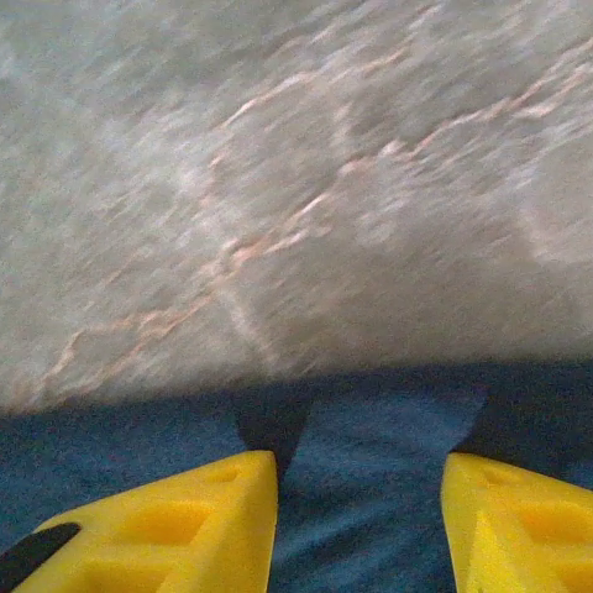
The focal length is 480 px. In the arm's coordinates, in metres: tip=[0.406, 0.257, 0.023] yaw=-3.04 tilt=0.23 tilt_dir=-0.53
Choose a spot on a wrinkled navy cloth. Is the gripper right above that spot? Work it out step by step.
Wrinkled navy cloth: at (360, 507)
Where the gripper would land: (367, 465)
Gap right in the picture ≈ -0.001 m
Gap up in the picture ≈ -0.011 m
Picture right, in the arm's axes = (cos(yaw), sin(yaw)) = (cos(-3.04), sin(-3.04)) = (-0.995, -0.101)
Picture up, in the arm's axes = (-sin(yaw), cos(yaw)) = (0.101, -0.995)
Move = gap right * picture right + gap up * picture up = -0.001 * (-0.995, -0.101) + (-0.011) * (0.101, -0.995) = (0.000, 0.011) m
Target = tip + move = (0.406, 0.257) + (0.000, 0.011) = (0.406, 0.268) m
Length of the move = sqrt(0.000^2 + 0.011^2) = 0.011 m
Lined up (within 0.02 m)? 0.011 < 0.02, so yes
